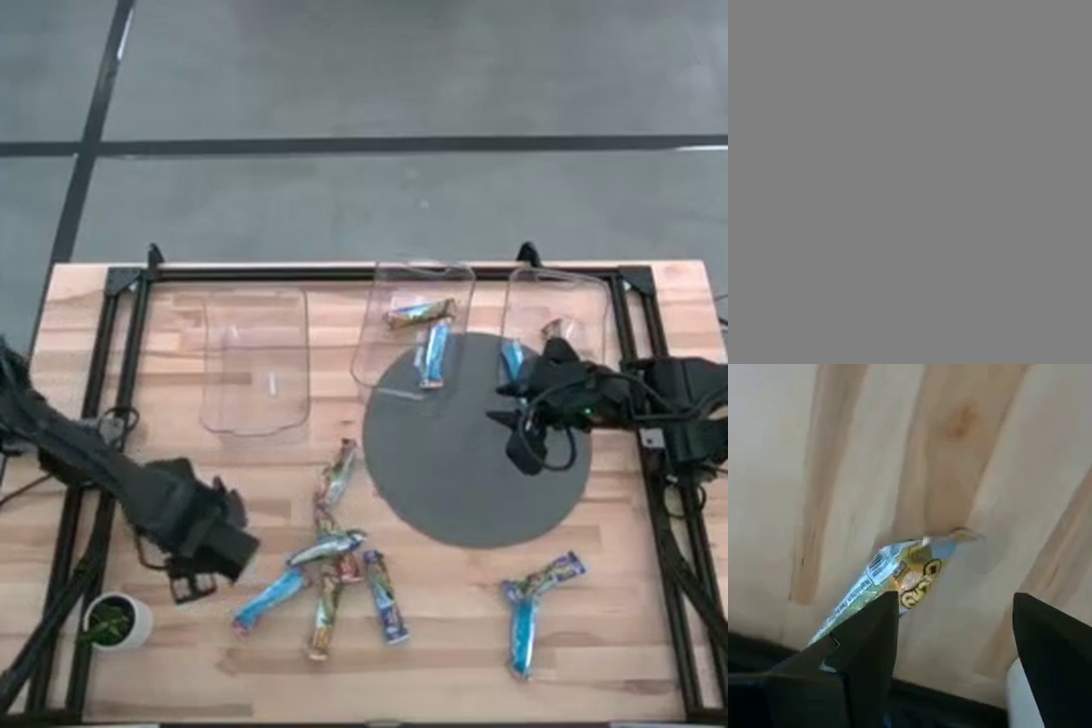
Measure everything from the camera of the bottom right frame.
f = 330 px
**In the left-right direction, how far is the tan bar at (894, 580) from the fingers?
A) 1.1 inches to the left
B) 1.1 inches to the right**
A

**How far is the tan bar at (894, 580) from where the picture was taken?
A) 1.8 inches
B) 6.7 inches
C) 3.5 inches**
B

